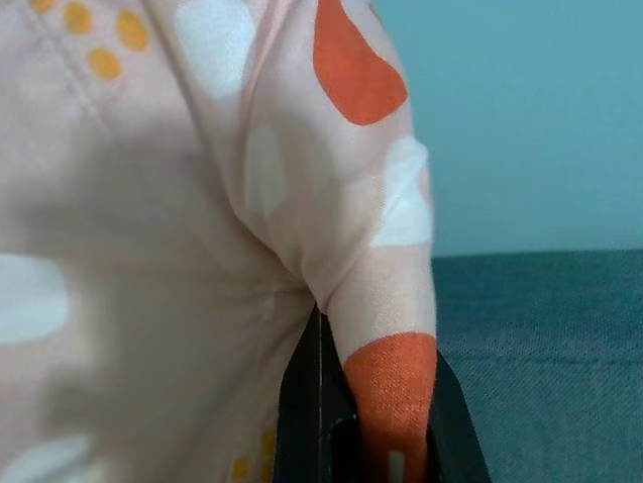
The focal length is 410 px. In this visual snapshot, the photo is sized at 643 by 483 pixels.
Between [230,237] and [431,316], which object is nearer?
[431,316]

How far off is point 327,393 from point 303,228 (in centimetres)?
3.0

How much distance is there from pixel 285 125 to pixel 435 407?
5.7 cm

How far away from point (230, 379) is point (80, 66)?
7.8cm

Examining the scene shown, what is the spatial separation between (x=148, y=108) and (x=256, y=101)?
2.5cm

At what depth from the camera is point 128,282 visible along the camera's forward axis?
0.094m

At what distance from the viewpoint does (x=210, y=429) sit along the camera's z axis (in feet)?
0.324

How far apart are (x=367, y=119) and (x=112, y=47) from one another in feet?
0.184

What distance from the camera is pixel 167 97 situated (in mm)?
87

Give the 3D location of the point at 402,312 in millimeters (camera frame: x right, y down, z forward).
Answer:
(13, 12, 67)

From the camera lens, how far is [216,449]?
97 mm

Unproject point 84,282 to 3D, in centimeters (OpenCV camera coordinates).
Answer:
(-5.2, 0.9, 9.0)

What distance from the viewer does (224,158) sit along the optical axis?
8.7cm

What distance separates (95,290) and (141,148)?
3.3 cm

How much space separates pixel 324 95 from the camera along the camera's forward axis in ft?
0.255

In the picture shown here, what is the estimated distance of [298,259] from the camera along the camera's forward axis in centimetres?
8.1

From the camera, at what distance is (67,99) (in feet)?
0.282

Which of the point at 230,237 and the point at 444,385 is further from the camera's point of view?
the point at 230,237

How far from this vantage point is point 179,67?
0.085 meters

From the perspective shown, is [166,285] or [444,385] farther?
[166,285]

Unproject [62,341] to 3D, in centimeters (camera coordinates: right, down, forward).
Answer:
(-5.6, 2.1, 8.8)
